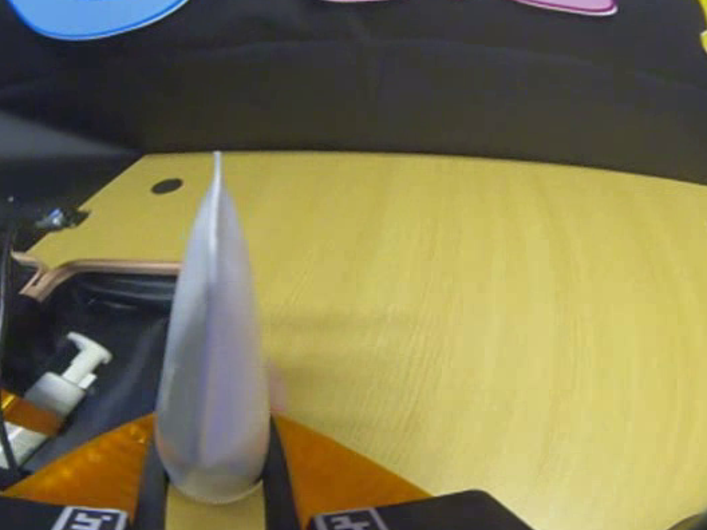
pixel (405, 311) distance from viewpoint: 378 millimeters.
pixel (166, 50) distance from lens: 442 millimeters.
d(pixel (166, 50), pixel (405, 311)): 485 millimeters.
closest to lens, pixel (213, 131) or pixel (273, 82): Pixel (273, 82).
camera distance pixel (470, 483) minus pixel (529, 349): -94 millimeters.
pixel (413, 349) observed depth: 344 millimeters.
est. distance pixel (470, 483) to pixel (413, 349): 145 millimeters.
